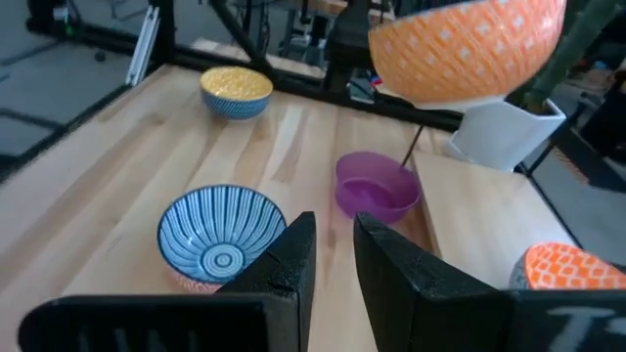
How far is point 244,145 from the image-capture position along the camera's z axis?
19.76 inches

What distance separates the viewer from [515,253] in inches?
14.46

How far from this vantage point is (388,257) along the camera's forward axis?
0.075m

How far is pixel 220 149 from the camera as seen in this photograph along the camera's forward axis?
48.3 centimetres

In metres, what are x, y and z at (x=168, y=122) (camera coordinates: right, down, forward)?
(-0.230, -0.086, 0.506)

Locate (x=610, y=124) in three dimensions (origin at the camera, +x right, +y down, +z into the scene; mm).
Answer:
(2950, -511, 3105)

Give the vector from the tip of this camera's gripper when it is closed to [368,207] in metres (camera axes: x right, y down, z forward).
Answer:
(0.059, 0.021, 0.288)

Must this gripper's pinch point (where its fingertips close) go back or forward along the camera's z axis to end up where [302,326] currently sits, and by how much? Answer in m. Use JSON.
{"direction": "back", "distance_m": 0.045}

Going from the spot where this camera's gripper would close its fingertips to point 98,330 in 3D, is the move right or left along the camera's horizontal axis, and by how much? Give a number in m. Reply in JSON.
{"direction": "left", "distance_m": 0.033}

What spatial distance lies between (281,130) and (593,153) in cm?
368.6

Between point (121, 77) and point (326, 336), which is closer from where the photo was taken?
point (326, 336)

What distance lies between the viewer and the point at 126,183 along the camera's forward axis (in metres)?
0.391

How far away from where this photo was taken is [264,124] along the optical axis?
0.560 meters

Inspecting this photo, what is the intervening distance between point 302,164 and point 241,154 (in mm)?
95

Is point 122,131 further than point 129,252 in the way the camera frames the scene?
Yes

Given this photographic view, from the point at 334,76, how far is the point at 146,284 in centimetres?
50.7

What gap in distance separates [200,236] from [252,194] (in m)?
0.071

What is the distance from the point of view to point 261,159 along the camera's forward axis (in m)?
0.483

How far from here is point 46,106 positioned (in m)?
1.891

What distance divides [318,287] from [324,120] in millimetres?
366

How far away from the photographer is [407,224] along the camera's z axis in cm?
43.4

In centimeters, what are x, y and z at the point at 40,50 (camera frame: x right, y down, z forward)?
(-206.2, -95.7, 238.6)

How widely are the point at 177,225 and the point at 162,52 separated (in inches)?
18.82

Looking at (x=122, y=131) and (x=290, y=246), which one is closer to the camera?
(x=290, y=246)

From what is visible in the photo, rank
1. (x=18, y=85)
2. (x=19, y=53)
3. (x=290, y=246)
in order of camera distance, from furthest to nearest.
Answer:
(x=19, y=53) > (x=18, y=85) > (x=290, y=246)

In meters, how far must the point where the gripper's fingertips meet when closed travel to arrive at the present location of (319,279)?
0.241

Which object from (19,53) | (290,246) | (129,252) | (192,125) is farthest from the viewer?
(19,53)
